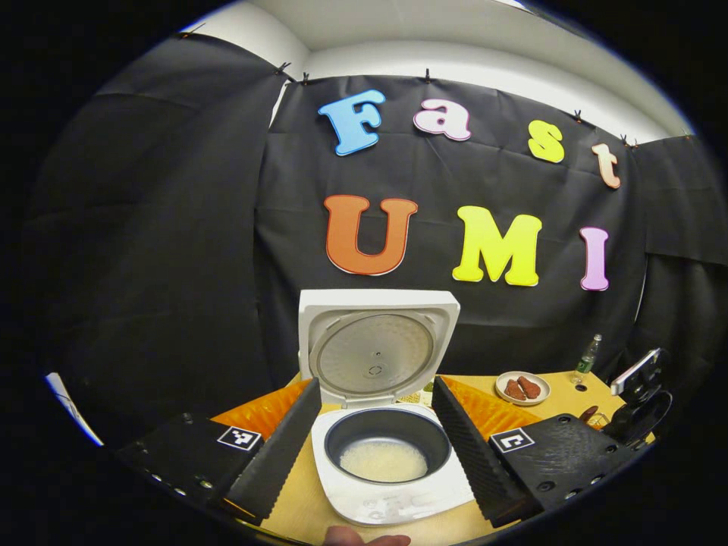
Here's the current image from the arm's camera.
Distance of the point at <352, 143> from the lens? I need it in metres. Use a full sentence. In camera coordinates, the point at <352, 143> has a depth of 0.743 metres.
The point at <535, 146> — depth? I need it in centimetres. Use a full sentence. Seen from the camera, the point at <535, 146> lies at a depth of 60.6 centimetres.
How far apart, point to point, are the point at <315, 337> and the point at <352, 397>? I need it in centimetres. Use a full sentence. The vector from the point at <315, 337> to the point at <352, 397> has a length of 16.3 centimetres.
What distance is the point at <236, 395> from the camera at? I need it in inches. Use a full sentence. The depth of the point at <236, 395> is 26.8 inches.
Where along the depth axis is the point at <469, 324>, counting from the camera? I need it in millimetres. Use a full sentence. In camera coordinates, the point at <469, 324> has a depth of 746 millimetres.
